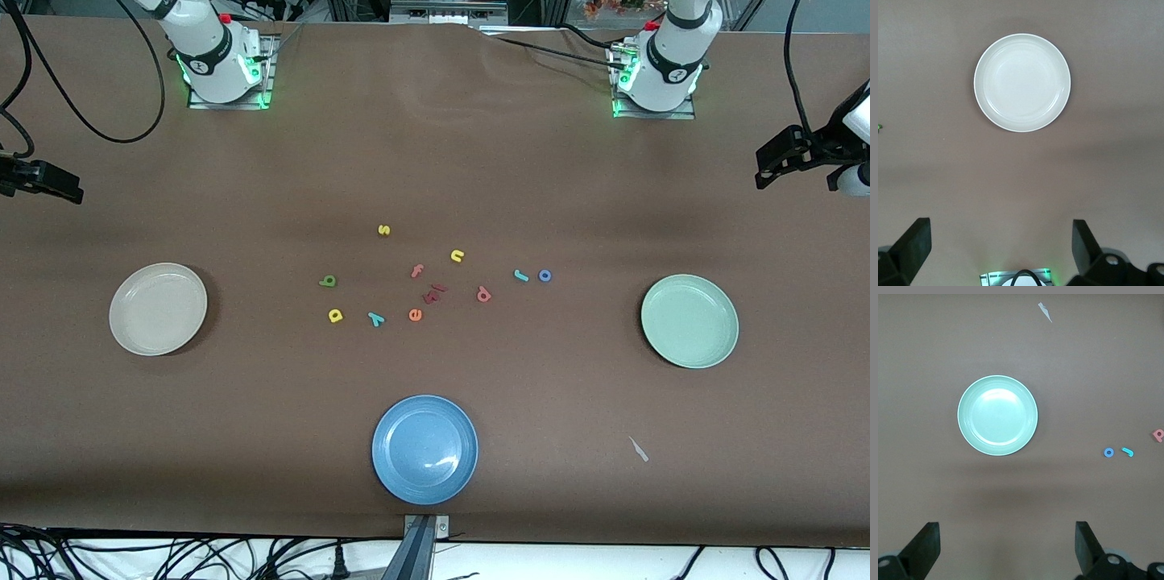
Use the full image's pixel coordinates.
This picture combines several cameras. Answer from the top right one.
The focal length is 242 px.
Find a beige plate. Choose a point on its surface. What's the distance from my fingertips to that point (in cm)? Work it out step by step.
Where the fingertips would meet: pixel (1003, 225), depth ≈ 16.4 cm
Beige plate: pixel (1022, 83), depth ≈ 50.8 cm
Ahead = object depth − fingertip depth = 50.8 − 16.4 = 34.4 cm
Right of the fingertips ≈ 1.7 cm
Down from the fingertips ≈ -17.4 cm
Total distance = √(ahead² + right² + down²) = √(34.4² + 1.7² + (-17.4)²) = 38.6 cm
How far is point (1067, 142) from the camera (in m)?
0.555
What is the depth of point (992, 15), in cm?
47.2
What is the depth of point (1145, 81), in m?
0.520
